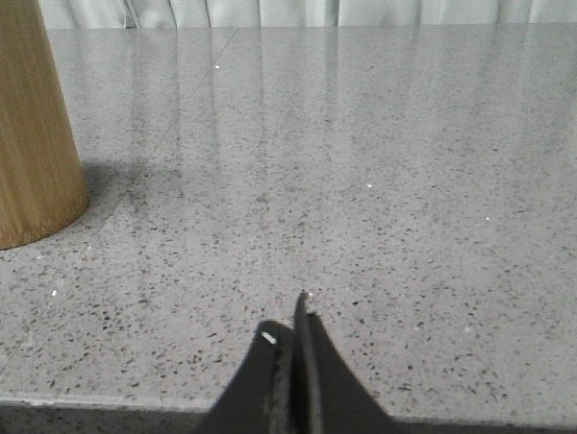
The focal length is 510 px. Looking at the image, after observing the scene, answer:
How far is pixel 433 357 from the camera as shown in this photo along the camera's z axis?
195mm

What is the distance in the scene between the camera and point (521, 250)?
253 mm

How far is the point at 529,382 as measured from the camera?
18.5 cm

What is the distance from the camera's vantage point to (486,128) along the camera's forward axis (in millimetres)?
386

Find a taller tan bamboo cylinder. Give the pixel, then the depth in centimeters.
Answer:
(3, 114), 23.3 centimeters

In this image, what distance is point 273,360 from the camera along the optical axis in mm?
93

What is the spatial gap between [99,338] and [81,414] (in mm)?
33

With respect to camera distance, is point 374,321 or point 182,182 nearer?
point 374,321

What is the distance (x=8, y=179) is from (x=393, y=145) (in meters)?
0.242

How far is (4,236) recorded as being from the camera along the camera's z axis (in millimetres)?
257

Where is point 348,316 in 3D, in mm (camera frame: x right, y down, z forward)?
(25, 42, 215)

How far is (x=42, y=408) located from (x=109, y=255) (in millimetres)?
90

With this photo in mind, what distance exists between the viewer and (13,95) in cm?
23.3

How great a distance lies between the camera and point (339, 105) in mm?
438

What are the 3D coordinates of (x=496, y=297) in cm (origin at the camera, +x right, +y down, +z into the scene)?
(9.0, 3.5, 22.4)

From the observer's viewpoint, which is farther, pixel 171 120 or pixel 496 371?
pixel 171 120

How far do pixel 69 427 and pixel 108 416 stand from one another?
0.017 meters

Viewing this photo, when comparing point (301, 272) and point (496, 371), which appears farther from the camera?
point (301, 272)
